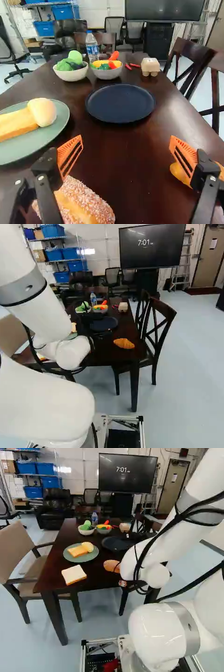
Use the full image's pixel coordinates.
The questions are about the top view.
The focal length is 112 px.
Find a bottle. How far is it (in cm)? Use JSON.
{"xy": [92, 47], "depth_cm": 59.7}
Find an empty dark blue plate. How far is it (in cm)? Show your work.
Location: (121, 103)
Edges: (85, 103), (155, 103)
Apparent size = 155 - 85 = 70 px
Actual size: about 24.6 cm
Distance from the camera = focal length * actual size / apparent size = 112 * 24.6 / 70 = 39.4 cm
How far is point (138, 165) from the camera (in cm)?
24.5
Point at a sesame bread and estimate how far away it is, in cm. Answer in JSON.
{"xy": [87, 203], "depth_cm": 14.9}
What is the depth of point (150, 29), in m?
2.53
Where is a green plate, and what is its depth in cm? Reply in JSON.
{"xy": [56, 134], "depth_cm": 28.8}
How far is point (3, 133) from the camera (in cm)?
27.7
